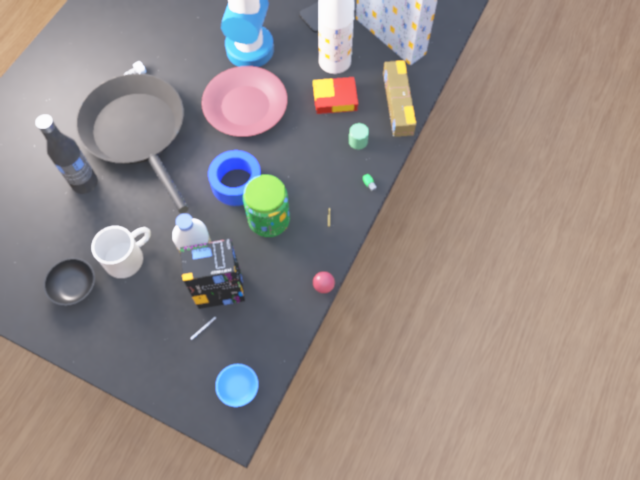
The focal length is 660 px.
Camera distance of the bowl seen at <69, 281> in metres?
Answer: 1.36
From this vantage point, how far off is the spot at <18, 255> in metres?
Answer: 1.39
Pick the farther one: the spot at <154, 80> or the bottle seen at <67, 157>.
Answer: spot at <154, 80>
Distance of the cylinder seen at <358, 136> from the lens in metres?
Answer: 1.45
Does the spot at <461, 3> fall at a range of less than 4 m from the camera?
Answer: yes
Depth estimate for the spot at <460, 71>, please. Use metres.
Answer: 2.44
In terms of distance to the camera, which is greater: the spot at <294, 110> or the spot at <438, 363>?
Answer: spot at <438, 363>
